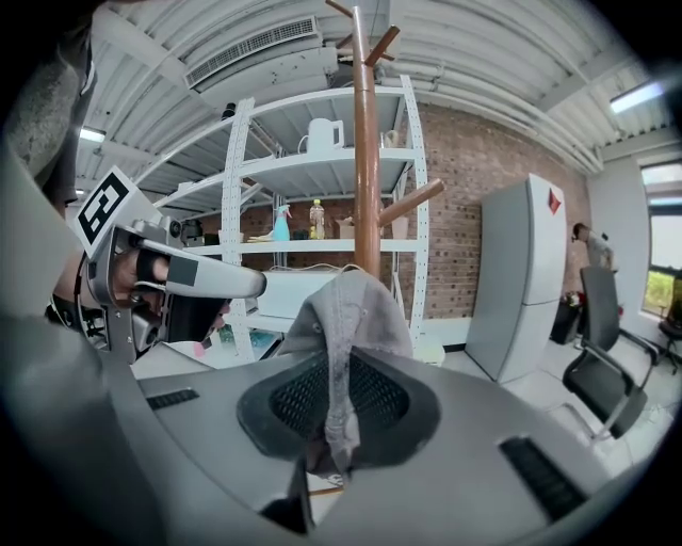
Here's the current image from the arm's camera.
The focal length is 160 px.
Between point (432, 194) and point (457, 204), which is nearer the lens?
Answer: The nearer to the camera, of point (457, 204) and point (432, 194), is point (432, 194).
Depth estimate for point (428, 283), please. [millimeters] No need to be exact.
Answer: From the viewpoint of this photo, point (428, 283) is 1302 millimeters away.
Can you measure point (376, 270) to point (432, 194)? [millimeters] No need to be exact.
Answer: Point (376, 270) and point (432, 194) are 112 millimeters apart.
